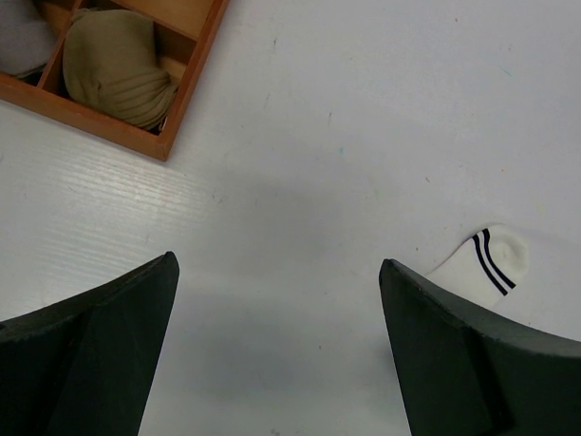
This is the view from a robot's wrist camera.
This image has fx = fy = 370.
Given the surface at column 156, row 295 and the surface at column 423, row 257, return the one closer to the camera. Use a full sentence. Of the surface at column 156, row 295 and the surface at column 423, row 257, the shallower in depth is the surface at column 156, row 295.
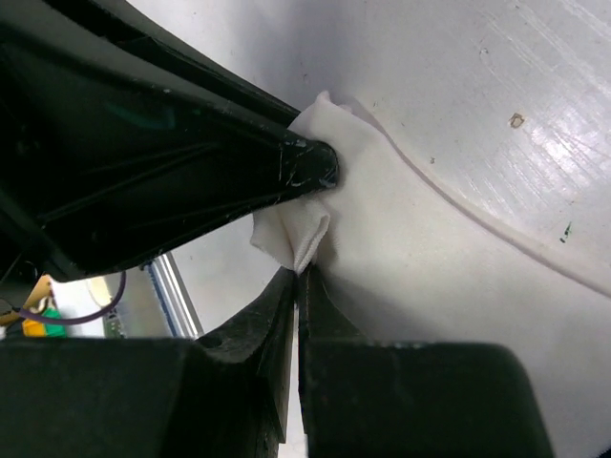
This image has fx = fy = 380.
Given the surface at column 278, row 163 and the surface at column 266, row 80, return the one closer to the camera. Use a full sentence. Of the surface at column 278, row 163 and the surface at column 266, row 80, the shallower in depth is the surface at column 278, row 163.
